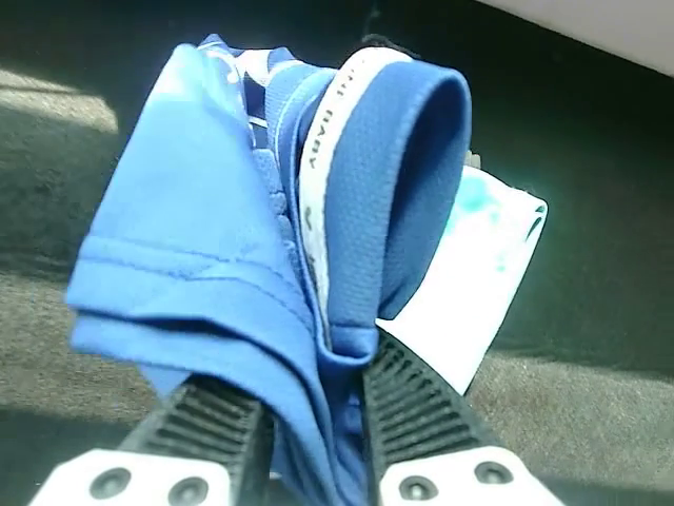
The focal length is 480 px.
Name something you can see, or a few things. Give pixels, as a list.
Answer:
- bunched blue knit shirt (199, 242)

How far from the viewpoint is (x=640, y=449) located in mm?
397

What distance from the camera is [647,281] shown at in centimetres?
43.2

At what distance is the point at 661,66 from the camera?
1.529ft

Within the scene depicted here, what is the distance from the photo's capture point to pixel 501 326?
38.4 centimetres

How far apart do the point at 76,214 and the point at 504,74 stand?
37.1 centimetres

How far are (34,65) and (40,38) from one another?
0.021m

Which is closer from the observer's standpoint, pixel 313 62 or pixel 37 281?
pixel 37 281

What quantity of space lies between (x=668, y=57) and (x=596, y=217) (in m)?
0.177

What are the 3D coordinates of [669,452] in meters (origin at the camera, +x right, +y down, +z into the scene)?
(0.287, 0.176, 0.404)

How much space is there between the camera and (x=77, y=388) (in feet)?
0.972

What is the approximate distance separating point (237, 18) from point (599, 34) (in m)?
0.329

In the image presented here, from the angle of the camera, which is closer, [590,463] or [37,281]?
[37,281]

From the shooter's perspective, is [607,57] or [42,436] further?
[607,57]

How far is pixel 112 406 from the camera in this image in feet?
0.984

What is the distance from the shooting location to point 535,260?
403 millimetres

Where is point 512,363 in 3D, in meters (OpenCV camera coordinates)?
(0.143, 0.093, 0.380)

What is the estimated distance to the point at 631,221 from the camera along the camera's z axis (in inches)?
17.34
